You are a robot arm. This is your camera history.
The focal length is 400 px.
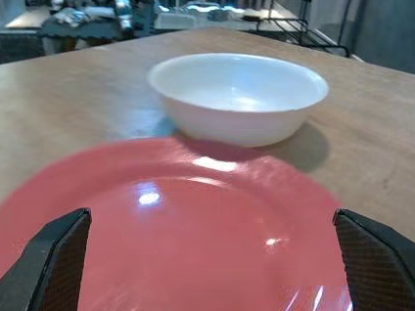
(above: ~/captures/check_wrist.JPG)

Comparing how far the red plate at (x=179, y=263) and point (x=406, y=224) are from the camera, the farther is point (x=406, y=224).
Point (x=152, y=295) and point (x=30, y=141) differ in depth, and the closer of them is point (x=152, y=295).
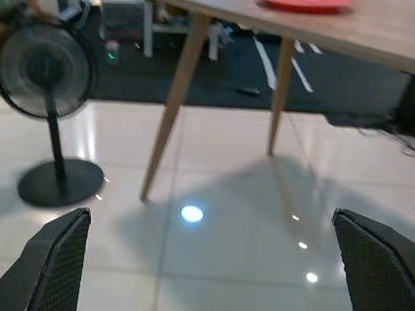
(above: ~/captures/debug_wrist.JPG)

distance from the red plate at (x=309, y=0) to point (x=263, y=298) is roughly 675 mm
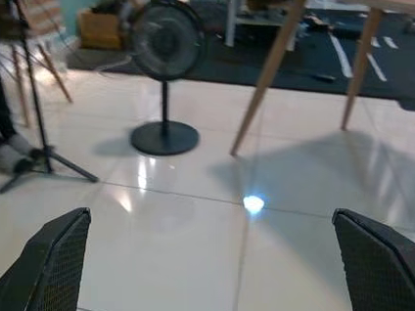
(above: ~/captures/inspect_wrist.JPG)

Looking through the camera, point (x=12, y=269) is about 81 mm away.
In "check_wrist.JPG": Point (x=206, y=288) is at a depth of 196 mm.
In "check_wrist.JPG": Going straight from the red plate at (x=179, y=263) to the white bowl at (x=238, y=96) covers 246 mm.
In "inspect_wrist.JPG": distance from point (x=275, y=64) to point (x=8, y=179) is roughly 996 mm
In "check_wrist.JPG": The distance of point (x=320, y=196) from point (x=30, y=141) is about 237 mm.
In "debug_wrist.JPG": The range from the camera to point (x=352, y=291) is 114 mm.
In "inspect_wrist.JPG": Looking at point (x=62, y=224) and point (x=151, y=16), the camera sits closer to point (x=62, y=224).
